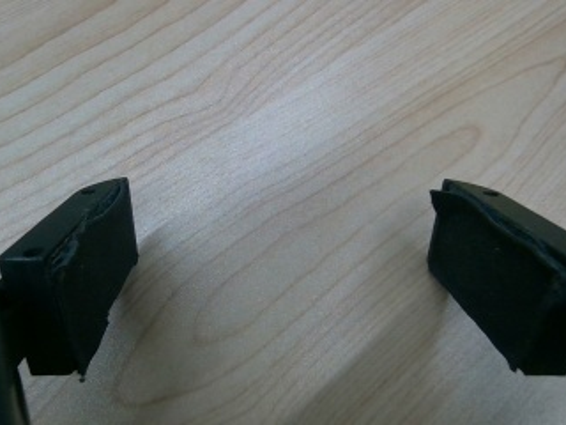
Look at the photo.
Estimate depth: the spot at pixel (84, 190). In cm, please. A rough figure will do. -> 8 centimeters.
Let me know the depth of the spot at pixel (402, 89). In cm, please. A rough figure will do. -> 13 centimeters.
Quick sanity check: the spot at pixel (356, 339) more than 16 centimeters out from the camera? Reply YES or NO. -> NO.
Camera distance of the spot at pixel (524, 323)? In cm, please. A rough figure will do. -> 7 centimeters.
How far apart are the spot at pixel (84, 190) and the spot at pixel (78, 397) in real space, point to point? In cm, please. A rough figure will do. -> 5 centimeters.
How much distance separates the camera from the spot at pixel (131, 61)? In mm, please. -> 128 millimeters.
